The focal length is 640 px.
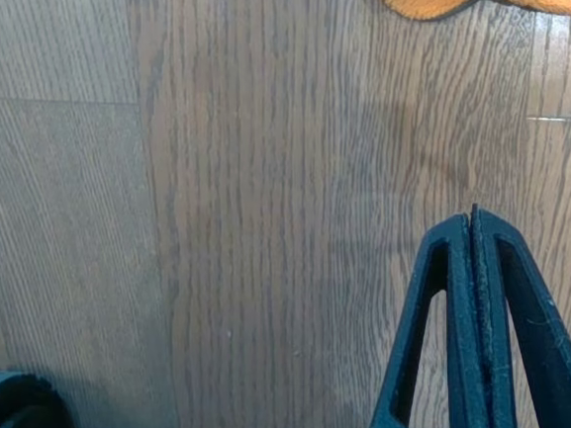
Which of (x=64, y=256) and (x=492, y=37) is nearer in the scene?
(x=492, y=37)

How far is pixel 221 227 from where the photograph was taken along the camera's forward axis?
468mm

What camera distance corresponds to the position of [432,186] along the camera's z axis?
1.392 feet

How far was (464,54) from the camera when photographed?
1.298 feet

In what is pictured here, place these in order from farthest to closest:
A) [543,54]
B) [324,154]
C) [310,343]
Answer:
1. [310,343]
2. [324,154]
3. [543,54]

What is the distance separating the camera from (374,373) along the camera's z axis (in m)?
0.477

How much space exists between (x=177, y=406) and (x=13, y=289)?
0.489 feet

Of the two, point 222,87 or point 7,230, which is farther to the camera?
point 7,230

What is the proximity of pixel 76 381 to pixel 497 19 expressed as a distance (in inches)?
16.30

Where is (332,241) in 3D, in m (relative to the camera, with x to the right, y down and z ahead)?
(0.033, 0.019, 0.452)

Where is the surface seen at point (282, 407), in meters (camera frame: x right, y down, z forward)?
(-0.002, 0.150, 0.503)

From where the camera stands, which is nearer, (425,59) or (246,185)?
(425,59)

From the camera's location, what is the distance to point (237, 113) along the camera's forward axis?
440 mm

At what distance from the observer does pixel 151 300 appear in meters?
0.498

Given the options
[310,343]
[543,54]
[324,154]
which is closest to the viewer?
[543,54]

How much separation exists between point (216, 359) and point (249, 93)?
20.3 centimetres

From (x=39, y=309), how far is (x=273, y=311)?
0.588 feet

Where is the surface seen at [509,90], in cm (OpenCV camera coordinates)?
(14.2, -8.0, 39.5)

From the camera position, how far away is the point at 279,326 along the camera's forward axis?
481 mm

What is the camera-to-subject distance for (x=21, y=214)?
50.1 cm

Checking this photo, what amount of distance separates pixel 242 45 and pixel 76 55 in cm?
11.0

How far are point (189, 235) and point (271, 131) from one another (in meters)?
0.098

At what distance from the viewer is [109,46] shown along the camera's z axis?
447mm
